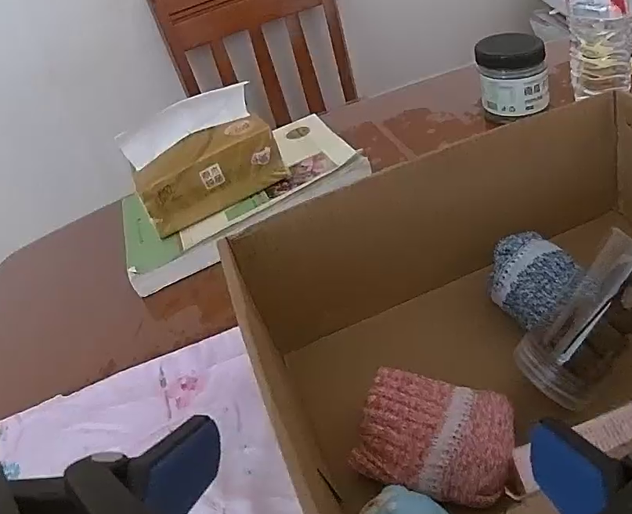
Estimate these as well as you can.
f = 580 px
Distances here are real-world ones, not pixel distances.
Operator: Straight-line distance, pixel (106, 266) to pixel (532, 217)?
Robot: 0.397m
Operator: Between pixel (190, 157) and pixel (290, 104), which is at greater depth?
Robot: pixel (290, 104)
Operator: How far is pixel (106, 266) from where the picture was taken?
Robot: 0.553m
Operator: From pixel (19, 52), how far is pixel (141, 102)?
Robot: 0.308m
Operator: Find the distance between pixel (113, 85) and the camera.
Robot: 1.205m
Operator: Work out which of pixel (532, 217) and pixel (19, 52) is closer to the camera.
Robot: pixel (532, 217)
